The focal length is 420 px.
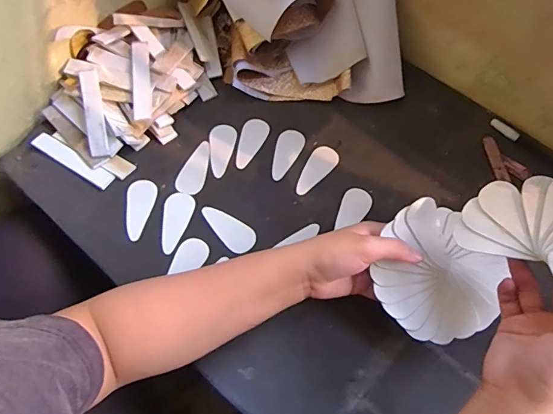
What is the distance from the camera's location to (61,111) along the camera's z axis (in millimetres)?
528

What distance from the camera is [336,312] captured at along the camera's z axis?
429 millimetres

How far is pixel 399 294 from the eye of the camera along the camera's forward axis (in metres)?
0.39

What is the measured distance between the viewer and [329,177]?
49.3 cm

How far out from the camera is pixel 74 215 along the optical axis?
484 mm

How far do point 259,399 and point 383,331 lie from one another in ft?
0.45

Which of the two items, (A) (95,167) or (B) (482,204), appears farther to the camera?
(A) (95,167)

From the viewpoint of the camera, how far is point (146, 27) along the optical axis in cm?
53.2

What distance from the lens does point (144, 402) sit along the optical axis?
0.57 m

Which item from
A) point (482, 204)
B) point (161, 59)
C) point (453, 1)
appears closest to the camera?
point (482, 204)

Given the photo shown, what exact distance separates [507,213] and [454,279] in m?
0.08

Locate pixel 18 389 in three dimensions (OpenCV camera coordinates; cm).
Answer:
(-15.4, 11.0, 26.6)

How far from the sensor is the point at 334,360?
0.41m

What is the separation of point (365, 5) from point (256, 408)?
455 millimetres

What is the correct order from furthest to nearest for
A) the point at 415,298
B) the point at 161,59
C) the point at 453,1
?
the point at 161,59 → the point at 453,1 → the point at 415,298

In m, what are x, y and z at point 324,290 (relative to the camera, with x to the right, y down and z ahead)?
(0.044, 0.076, 0.382)

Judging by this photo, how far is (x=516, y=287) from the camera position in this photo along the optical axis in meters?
0.34

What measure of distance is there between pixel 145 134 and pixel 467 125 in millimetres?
393

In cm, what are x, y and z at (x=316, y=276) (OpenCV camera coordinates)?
(3.6, 6.2, 37.0)

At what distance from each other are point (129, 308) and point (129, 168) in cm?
18.8

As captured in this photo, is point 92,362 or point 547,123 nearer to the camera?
point 92,362

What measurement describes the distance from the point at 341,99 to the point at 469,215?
0.25 meters

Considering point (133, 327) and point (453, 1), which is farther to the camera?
point (453, 1)
